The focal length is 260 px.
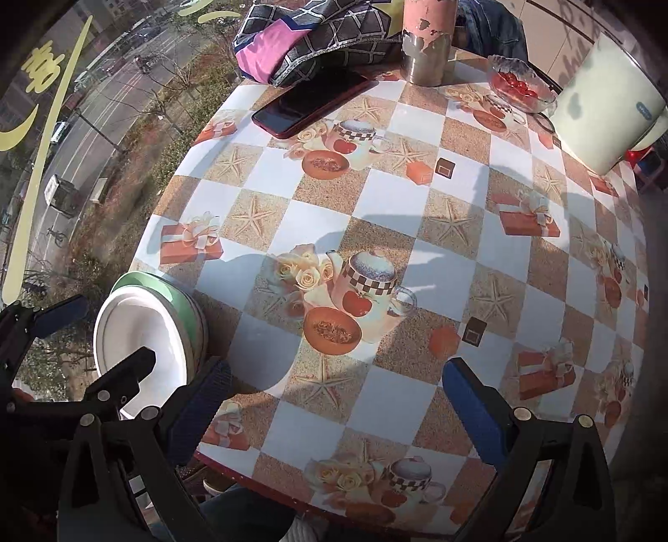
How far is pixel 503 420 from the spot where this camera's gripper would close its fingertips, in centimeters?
8.6

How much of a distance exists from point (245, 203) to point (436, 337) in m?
0.24

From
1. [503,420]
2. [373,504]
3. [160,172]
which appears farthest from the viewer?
[160,172]

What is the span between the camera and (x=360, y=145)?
10.39 inches

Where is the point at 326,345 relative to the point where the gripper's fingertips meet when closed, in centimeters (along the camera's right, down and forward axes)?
(-1.0, 1.9, 10.0)

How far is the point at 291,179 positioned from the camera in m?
0.26

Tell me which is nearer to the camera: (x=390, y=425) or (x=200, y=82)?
(x=390, y=425)

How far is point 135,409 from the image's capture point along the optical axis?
0.18 m

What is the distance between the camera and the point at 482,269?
0.752ft

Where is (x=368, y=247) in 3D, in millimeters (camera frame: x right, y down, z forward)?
(30, -34, 242)

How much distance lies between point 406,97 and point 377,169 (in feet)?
0.47

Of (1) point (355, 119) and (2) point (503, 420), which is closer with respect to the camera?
(2) point (503, 420)

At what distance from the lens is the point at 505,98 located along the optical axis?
26.1 cm

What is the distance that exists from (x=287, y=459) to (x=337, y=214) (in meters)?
0.25

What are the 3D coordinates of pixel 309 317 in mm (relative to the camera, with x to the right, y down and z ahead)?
(-24, 31, 235)

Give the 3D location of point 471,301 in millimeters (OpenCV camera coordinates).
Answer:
(131, 17, 225)

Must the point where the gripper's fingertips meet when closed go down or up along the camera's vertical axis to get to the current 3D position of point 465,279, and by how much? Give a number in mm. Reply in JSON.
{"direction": "up", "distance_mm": 40}

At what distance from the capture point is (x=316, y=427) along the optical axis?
21.5 cm

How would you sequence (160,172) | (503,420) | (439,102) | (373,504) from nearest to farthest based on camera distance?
(503,420) → (373,504) → (439,102) → (160,172)

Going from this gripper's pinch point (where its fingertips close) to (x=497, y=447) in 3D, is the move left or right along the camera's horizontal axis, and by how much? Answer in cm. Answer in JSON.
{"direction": "right", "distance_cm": 4.8}

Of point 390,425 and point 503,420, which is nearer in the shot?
point 503,420

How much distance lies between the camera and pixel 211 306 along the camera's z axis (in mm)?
244

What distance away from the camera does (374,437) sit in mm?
210

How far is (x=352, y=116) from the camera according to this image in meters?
0.27

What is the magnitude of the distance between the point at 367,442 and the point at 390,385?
0.202 ft

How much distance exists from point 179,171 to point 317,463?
0.39 metres

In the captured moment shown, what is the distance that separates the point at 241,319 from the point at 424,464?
0.23m
